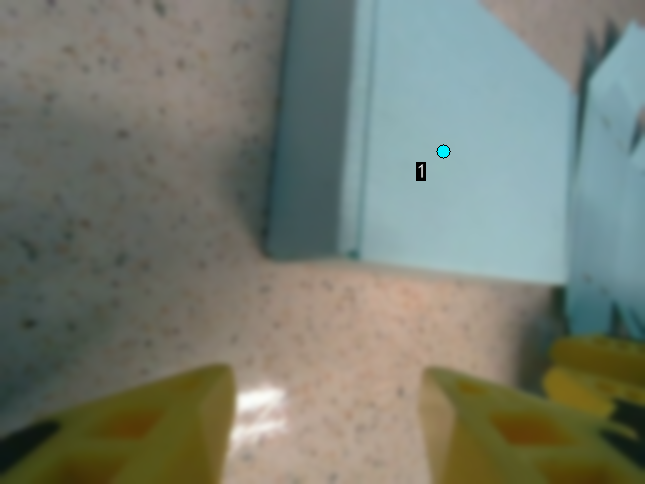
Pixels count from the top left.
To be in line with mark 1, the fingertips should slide 38 mm right.
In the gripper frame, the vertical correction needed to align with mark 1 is 40 mm up.
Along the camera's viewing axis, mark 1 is 132 mm out.
